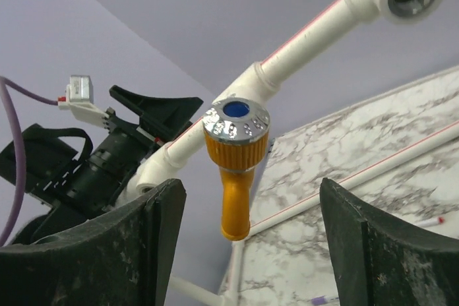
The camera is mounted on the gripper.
the orange-yellow faucet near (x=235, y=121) camera range: 15.4 cm
the orange-yellow faucet left-right offset from the gripper axis: left: 0.9 cm
